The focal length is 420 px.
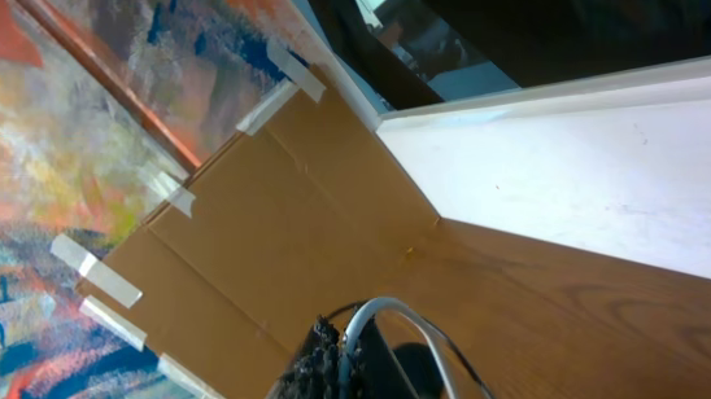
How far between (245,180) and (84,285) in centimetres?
45.0

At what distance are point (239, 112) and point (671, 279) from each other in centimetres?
96.3

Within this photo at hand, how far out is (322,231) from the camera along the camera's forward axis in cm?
118.3

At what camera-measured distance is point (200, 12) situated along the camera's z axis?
1005mm

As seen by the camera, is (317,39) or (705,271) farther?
(317,39)

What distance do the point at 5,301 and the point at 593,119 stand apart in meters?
1.201

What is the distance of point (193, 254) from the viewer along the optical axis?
1046 mm

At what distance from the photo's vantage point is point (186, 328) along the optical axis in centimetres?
105.5

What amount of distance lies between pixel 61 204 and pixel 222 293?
432 mm

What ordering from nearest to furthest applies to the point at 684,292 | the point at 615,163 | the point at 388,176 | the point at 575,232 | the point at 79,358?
the point at 615,163, the point at 684,292, the point at 575,232, the point at 79,358, the point at 388,176

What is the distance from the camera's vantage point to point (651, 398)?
2.060ft

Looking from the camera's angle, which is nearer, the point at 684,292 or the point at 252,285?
the point at 684,292

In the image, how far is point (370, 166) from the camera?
1.229 meters

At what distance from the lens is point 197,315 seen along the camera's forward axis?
1.064 meters

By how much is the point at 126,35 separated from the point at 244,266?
24.70 inches

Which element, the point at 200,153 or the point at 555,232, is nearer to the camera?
the point at 555,232

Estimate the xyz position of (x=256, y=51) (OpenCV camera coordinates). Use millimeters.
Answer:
(-257, -383, 1068)

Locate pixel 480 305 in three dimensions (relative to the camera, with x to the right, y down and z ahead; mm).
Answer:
(280, 238, 965)

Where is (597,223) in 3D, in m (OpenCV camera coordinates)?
(0.446, 0.044, 0.801)

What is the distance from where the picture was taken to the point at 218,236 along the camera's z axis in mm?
1066

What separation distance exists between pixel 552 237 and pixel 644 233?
0.233 metres

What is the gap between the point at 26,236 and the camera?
0.890 m

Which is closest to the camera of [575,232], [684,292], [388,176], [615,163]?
[615,163]
